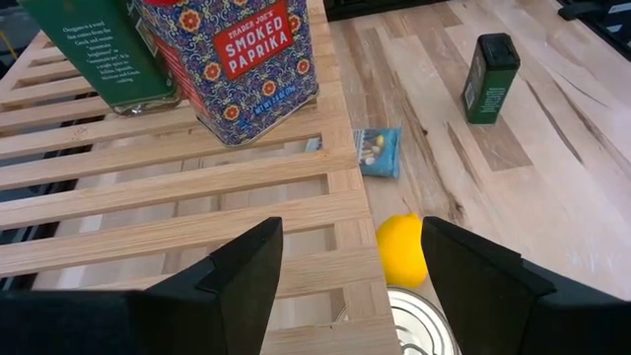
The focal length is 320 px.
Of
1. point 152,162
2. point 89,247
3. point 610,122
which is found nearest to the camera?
point 89,247

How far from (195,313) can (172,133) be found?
6.42 inches

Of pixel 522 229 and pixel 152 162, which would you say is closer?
pixel 152 162

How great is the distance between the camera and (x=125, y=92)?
0.597 ft

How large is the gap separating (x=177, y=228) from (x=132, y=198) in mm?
34

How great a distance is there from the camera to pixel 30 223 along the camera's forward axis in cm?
16.0

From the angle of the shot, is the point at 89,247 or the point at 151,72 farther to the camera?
the point at 151,72

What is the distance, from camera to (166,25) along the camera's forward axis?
115mm

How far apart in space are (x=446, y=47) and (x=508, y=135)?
18.5 cm

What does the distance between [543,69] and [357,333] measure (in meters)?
0.47

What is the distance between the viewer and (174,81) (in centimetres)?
19.0

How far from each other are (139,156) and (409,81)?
37.0cm

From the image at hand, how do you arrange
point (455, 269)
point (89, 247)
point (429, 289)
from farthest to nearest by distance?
point (429, 289) > point (89, 247) > point (455, 269)

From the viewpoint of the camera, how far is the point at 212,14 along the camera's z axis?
121 mm

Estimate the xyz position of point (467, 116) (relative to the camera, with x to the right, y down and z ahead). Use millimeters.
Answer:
(180, -77, 382)

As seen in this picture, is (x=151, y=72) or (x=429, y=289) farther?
(x=429, y=289)

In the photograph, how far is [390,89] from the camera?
0.44 meters

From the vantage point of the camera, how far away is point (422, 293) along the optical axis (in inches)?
10.82

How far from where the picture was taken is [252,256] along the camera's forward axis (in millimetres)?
78

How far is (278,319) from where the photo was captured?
0.927 ft

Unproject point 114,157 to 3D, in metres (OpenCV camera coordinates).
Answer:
(-0.113, -0.013, 0.177)

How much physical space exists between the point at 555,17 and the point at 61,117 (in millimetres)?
637

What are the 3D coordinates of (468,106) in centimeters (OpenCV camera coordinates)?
(18.1, -8.9, 38.1)
